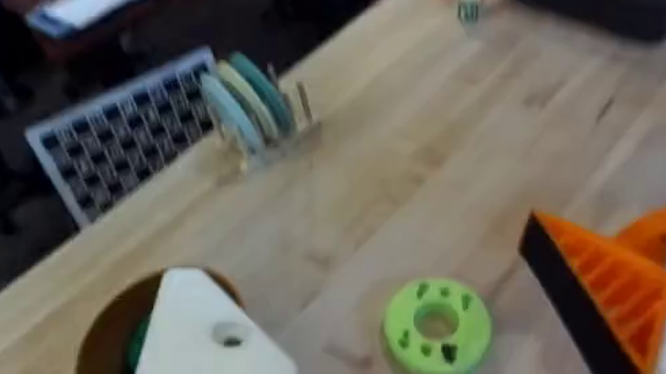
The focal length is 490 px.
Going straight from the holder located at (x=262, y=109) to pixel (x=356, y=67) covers 23.1 cm.
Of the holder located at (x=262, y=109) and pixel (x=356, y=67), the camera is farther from pixel (x=356, y=67).
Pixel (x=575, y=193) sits 53.2 cm from the camera.
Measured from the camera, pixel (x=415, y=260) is 50.3 cm away.
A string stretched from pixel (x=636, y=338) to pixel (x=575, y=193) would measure 44.7 cm.
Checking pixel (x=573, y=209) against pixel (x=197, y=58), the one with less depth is pixel (x=573, y=209).
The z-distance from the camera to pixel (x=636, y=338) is 12.2 cm.
